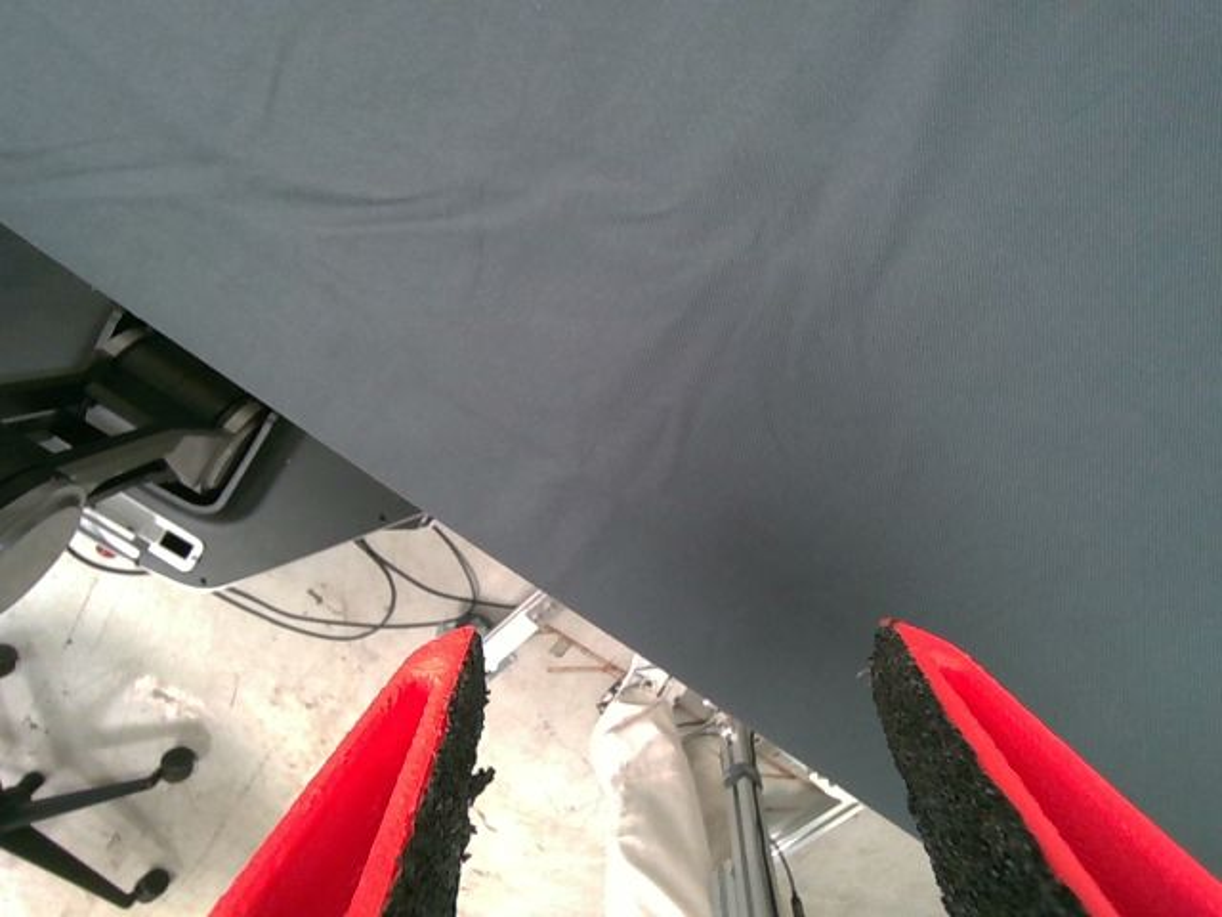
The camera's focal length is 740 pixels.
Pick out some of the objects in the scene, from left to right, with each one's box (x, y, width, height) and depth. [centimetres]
metal stand: [483, 590, 75, 88]; 125.0 cm
white cloth: [592, 695, 120, 222]; 106.8 cm
metal stand: [714, 716, 65, 201]; 93.4 cm

